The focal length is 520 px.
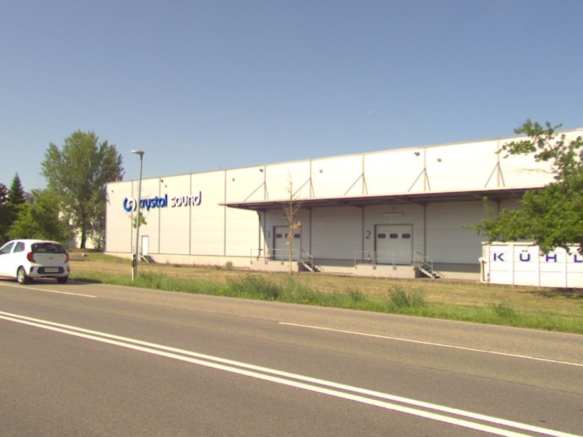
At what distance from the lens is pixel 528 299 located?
18044 mm

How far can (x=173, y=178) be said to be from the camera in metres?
55.5

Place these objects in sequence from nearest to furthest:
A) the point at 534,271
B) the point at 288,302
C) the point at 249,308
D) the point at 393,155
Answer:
the point at 249,308 < the point at 288,302 < the point at 534,271 < the point at 393,155

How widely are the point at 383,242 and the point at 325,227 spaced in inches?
206

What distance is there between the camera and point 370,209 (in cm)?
4182

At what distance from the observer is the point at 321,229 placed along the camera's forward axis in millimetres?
44315

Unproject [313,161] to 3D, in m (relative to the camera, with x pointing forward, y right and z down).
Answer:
(45.45, 1.77, -4.79)

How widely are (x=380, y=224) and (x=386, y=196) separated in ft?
20.2

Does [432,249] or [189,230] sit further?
[189,230]

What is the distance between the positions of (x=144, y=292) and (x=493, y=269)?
69.4 feet

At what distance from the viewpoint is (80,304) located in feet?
37.8

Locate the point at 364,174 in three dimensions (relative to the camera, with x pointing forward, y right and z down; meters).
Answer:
(42.26, 5.69, -3.38)

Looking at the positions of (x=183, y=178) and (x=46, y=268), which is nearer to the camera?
(x=46, y=268)

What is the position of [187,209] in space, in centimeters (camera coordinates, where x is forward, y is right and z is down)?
(5437, -1101, -95)

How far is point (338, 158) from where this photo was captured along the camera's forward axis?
43.9m

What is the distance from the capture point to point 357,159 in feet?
140

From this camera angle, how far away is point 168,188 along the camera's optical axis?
184 feet

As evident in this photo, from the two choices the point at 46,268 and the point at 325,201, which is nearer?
the point at 46,268

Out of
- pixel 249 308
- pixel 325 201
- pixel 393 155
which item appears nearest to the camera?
pixel 249 308

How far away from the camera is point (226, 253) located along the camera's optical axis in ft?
166

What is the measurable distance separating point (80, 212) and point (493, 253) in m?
61.4

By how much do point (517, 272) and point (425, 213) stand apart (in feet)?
33.8

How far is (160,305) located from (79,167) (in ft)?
222
